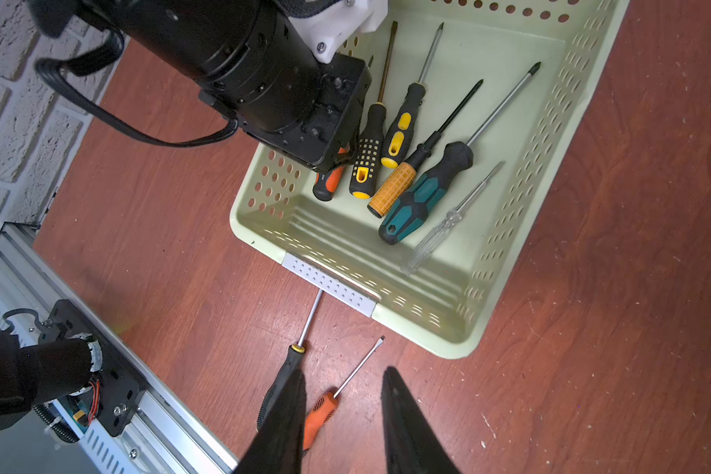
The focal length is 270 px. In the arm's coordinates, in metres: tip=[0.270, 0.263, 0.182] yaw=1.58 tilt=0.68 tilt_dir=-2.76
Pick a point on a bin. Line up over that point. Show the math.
Bin: pixel (525, 27)
Going straight down, the gripper lands at: (394, 315)
Offset right in the image: about 0.134 m
Offset up in the image: about 0.254 m
Image right, in the arm's axes = (cos(yaw), sin(yaw)) = (cos(1.58), sin(1.58)) = (-0.009, 1.000)
Image up, in the arm's axes = (-sin(yaw), cos(yaw)) = (-1.000, -0.009)
Move = offset right * image right + offset up * image up = 0.134 * (-0.009, 1.000) + 0.254 * (-1.000, -0.009) = (-0.255, 0.132) m
New position = tip + move = (0.270, 0.263) + (-0.255, 0.132) = (0.015, 0.395) m
Length of the move = sqrt((-0.255)^2 + 0.132^2) = 0.287 m
Lined up before the move (within 0.02 m)? 0.287 >= 0.02, so no
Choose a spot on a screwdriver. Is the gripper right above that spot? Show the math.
Screwdriver: pixel (404, 219)
Going straight down, the gripper lands at: (394, 315)
Offset right in the image: about 0.015 m
Offset up in the image: about 0.083 m
Image right, in the arm's axes = (cos(yaw), sin(yaw)) = (cos(1.58), sin(1.58)) = (-0.009, 1.000)
Image up, in the arm's axes = (-sin(yaw), cos(yaw)) = (-1.000, -0.009)
Move = offset right * image right + offset up * image up = 0.015 * (-0.009, 1.000) + 0.083 * (-1.000, -0.009) = (-0.083, 0.014) m
New position = tip + move = (0.270, 0.263) + (-0.083, 0.014) = (0.187, 0.277) m
Length of the move = sqrt((-0.083)^2 + 0.014^2) = 0.084 m
Lined up (within 0.02 m)? 0.084 >= 0.02, so no
